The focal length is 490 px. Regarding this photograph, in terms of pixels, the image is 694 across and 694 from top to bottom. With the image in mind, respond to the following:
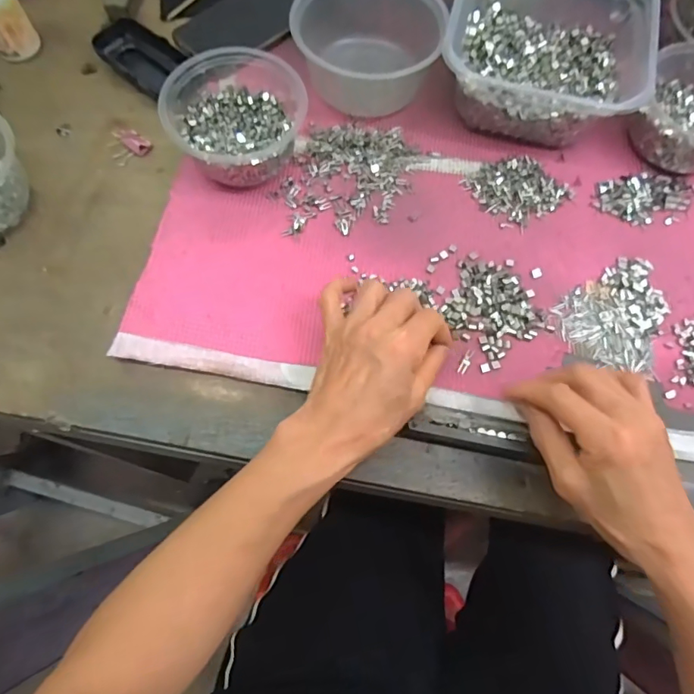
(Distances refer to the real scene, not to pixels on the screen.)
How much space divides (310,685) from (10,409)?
353mm

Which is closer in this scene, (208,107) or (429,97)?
(208,107)

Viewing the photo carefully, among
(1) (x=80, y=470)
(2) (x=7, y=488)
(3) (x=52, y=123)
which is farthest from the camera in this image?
(1) (x=80, y=470)

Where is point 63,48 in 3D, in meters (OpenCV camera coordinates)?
(-0.288, -0.303, 0.500)

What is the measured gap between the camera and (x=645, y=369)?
1.276ft

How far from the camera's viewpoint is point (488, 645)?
48.8 centimetres

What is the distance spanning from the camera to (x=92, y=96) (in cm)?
48.6

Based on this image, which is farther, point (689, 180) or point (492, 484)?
point (689, 180)

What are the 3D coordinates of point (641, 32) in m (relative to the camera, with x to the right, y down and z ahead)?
(0.253, -0.270, 0.424)

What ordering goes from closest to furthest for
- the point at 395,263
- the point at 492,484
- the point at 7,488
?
the point at 492,484
the point at 395,263
the point at 7,488

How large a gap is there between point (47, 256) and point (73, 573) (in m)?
0.362

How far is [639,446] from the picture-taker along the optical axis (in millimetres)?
273

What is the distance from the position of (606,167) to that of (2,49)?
587 mm

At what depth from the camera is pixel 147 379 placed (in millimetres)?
385

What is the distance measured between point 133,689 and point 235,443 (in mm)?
157

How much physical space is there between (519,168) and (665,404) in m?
0.234

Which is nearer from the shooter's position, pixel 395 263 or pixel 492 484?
pixel 492 484

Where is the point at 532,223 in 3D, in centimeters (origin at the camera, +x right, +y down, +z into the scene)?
(16.3, -10.8, 43.4)

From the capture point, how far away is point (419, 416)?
35.4 centimetres

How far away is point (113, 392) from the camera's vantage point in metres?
0.379

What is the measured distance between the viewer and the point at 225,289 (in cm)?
40.6

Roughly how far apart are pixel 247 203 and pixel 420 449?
25.6 centimetres

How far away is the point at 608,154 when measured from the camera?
46.2 cm
